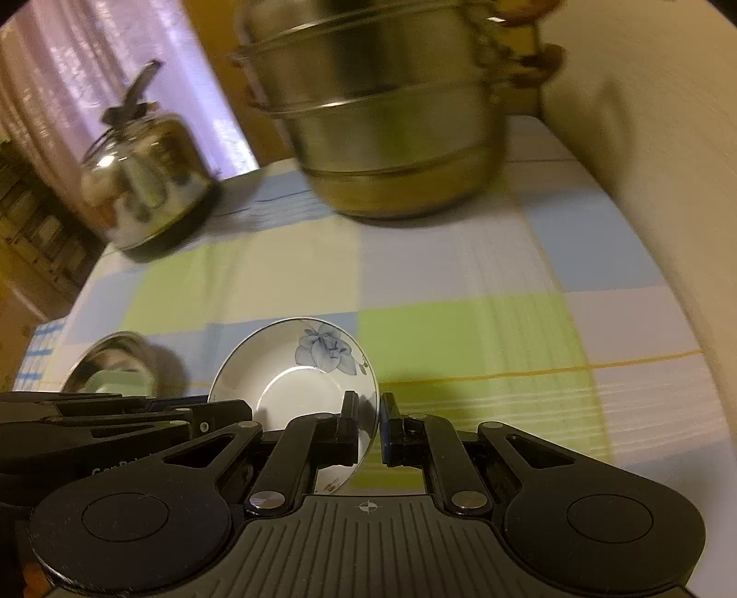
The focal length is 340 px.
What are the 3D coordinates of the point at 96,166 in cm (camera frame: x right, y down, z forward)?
(-40.0, -22.5, 35.4)

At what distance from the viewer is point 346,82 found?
0.237 meters

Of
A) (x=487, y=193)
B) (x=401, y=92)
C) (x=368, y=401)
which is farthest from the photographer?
(x=487, y=193)

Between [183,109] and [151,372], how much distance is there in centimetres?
139.9

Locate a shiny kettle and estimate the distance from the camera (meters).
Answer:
(143,184), 0.360 meters

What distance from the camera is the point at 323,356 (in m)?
0.171

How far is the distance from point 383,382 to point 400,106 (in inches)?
8.78

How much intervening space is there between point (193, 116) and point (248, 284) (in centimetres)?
131.0

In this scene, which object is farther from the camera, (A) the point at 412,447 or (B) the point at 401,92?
(B) the point at 401,92

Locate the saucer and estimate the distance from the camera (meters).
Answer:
(285,382), 0.176 meters

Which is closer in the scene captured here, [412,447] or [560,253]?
[412,447]

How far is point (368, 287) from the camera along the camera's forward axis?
12.20 inches

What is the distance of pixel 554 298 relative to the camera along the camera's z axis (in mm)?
252

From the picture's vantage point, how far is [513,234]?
30.4 cm

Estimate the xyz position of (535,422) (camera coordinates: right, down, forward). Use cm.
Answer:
(11.1, 6.9, 20.2)

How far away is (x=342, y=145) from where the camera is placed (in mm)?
288

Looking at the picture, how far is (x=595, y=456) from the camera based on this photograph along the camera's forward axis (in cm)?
17.4

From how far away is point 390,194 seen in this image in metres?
0.316

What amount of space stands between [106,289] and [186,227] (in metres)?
0.190
